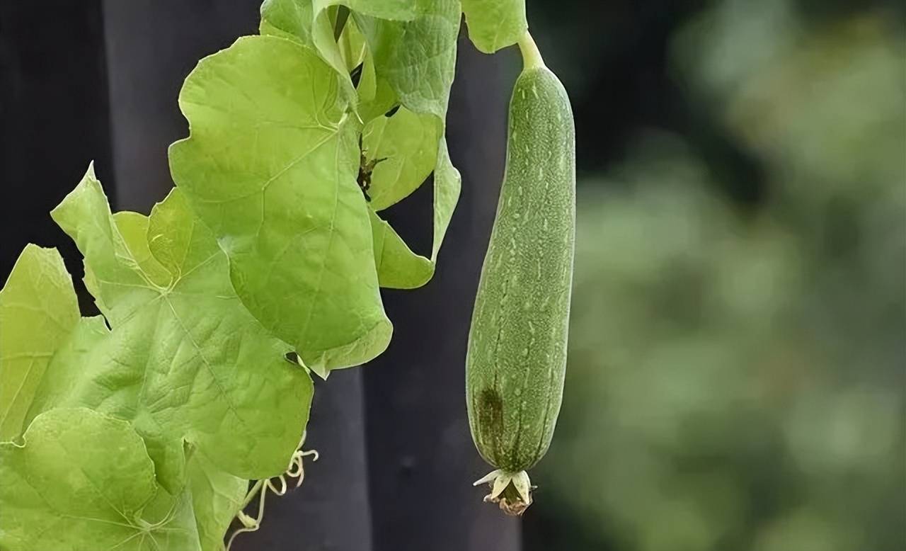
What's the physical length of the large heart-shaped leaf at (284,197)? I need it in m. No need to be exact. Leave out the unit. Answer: 0.13
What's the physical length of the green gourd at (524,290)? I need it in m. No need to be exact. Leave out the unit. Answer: 0.21
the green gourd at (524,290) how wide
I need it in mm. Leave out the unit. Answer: 40
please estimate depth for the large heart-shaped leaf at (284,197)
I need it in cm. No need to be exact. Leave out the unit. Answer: 55
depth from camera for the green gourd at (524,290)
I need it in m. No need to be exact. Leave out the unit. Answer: 0.61
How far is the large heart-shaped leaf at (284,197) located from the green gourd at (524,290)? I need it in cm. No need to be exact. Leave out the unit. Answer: 12
